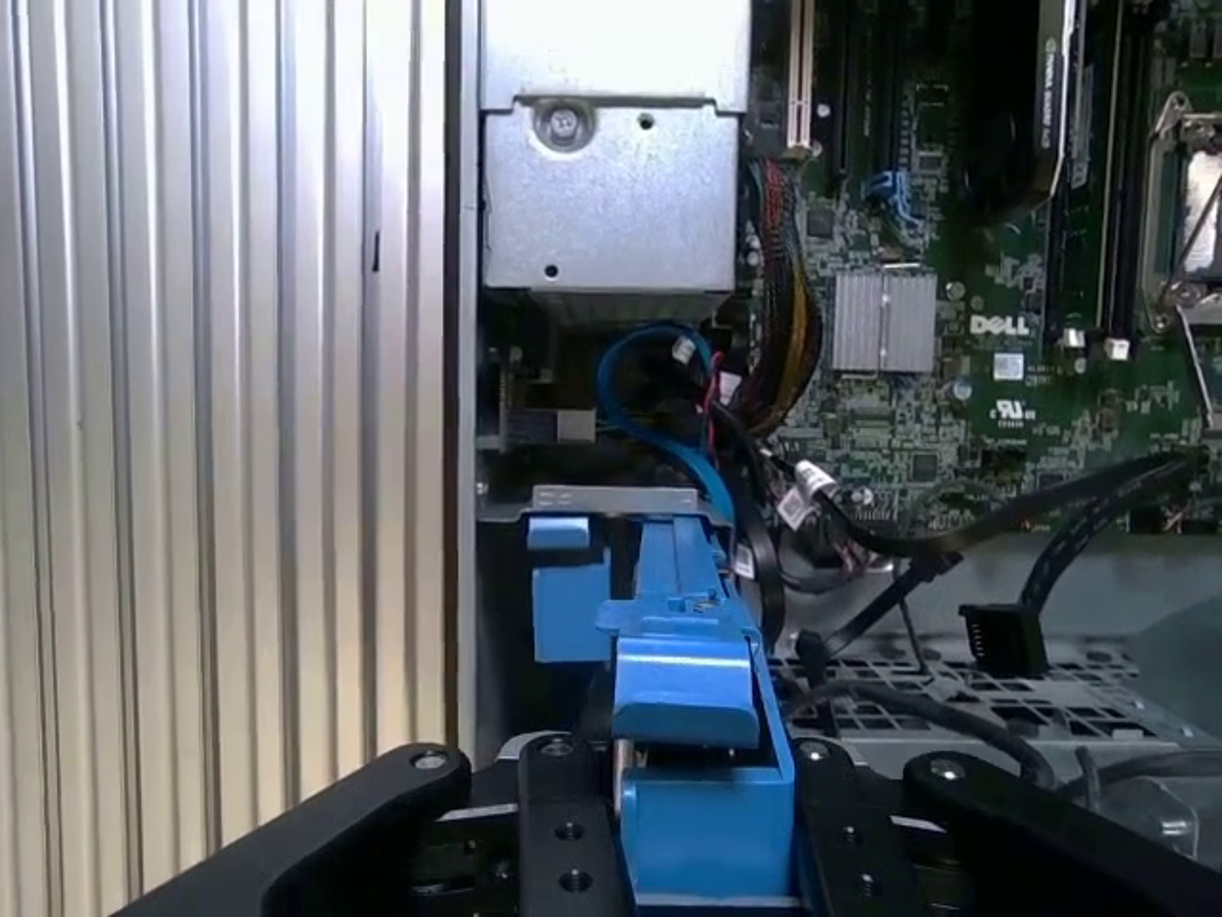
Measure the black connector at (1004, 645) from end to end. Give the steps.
Actual size: about 1.5 cm
Edge pixels: (1004, 604), (1004, 677)
Size in the image = 677 - 604 = 73 px
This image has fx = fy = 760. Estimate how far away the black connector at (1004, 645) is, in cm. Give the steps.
Depth = focal length * actual size / size in the image = 760 * 1.5 / 73 = 15.6 cm
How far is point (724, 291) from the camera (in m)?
0.188
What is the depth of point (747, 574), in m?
0.241
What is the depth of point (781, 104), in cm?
31.6
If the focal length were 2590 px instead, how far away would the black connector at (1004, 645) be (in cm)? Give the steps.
Depth = focal length * actual size / size in the image = 2590 * 1.5 / 73 = 53.2 cm
